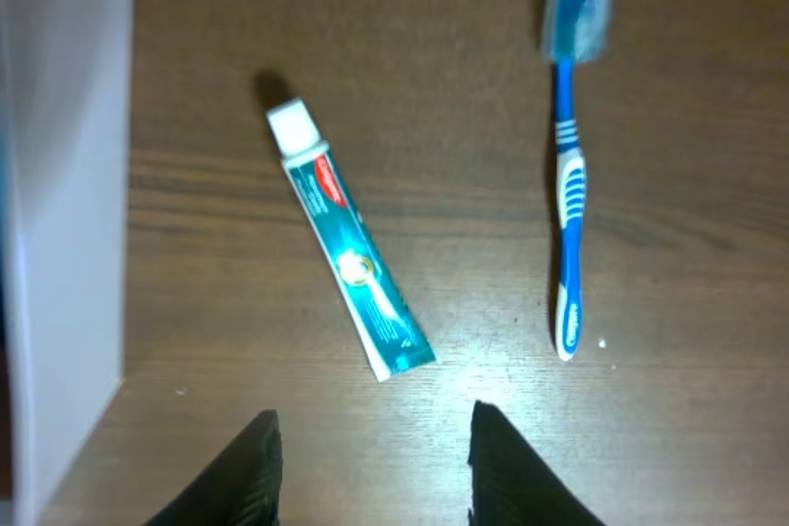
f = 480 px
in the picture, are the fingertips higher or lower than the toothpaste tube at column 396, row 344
lower
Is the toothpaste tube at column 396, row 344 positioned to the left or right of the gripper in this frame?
right
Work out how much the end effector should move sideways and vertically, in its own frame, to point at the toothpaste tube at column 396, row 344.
18mm right, 63mm down
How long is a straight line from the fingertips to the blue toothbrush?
~202mm
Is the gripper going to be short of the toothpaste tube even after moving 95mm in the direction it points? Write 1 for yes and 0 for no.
1
